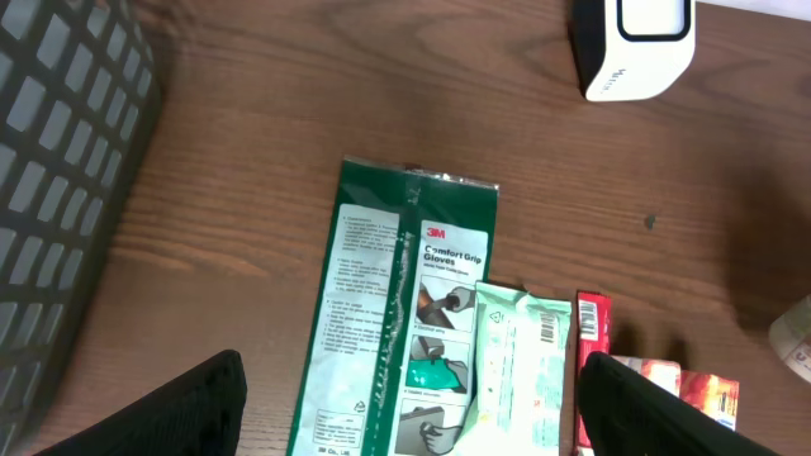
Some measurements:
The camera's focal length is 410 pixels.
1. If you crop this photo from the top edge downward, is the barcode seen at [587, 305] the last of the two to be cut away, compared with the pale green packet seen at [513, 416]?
No.
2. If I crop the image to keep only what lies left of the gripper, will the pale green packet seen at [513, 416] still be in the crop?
No.
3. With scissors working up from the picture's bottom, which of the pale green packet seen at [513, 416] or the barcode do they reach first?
The pale green packet.
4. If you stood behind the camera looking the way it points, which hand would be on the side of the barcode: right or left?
Right.
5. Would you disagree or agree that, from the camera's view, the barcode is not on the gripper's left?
Agree.
